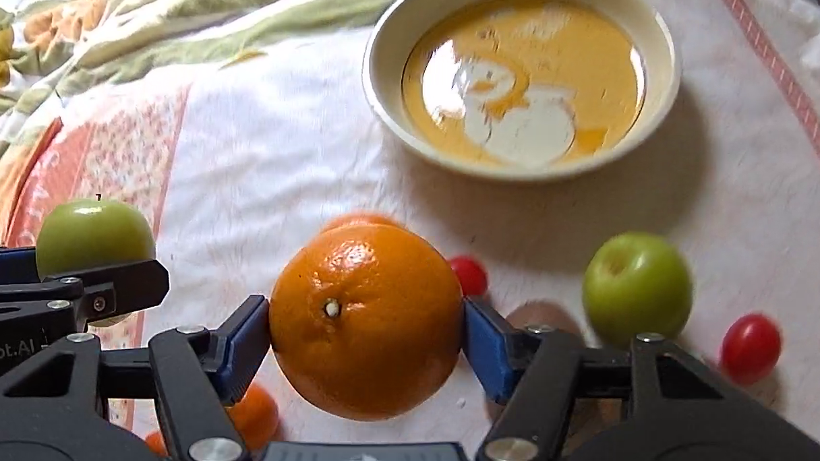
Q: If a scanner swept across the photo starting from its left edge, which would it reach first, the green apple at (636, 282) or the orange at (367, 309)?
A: the orange
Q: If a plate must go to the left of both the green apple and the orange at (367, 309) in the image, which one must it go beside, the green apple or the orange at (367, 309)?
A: the orange
